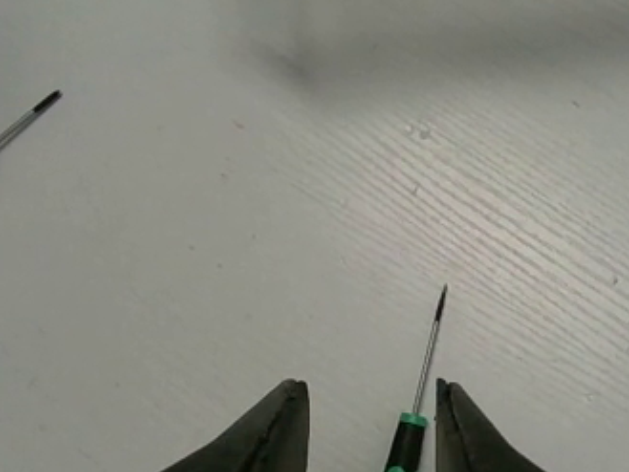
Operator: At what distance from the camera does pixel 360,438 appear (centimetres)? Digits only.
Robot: 27.2
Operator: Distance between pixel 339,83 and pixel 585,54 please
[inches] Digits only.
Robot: 3.8
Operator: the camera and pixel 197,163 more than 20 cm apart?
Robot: yes
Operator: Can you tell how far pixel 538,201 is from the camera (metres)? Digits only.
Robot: 0.274
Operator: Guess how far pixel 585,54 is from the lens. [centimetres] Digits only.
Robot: 28.2
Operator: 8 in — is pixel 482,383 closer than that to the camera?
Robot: no
